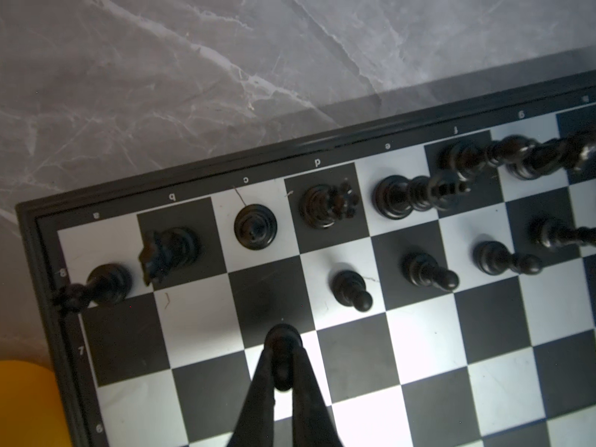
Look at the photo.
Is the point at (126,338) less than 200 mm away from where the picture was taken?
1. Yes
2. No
1. Yes
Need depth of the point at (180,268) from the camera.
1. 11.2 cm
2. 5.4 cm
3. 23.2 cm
1. 11.2 cm
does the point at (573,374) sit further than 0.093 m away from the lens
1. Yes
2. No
1. Yes
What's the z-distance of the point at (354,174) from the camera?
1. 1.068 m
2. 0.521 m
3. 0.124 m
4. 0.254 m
3. 0.124 m
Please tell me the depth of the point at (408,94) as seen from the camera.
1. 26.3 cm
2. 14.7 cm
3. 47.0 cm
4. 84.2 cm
2. 14.7 cm
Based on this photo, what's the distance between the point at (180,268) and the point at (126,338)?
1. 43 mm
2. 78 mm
1. 43 mm
